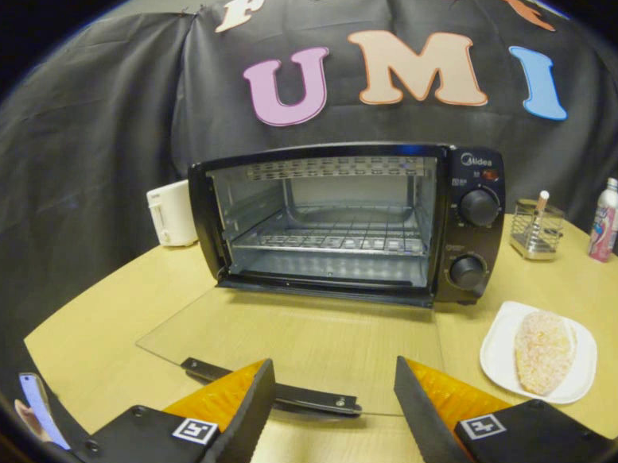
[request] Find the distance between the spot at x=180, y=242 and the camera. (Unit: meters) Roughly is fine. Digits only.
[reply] 0.56
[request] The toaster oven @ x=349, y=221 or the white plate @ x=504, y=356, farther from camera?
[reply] toaster oven
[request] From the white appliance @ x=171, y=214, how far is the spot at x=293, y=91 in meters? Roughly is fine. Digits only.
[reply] 0.52
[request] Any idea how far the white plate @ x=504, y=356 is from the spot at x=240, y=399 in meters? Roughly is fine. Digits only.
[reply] 0.23
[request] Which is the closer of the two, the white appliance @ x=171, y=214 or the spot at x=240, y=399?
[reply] spot at x=240, y=399
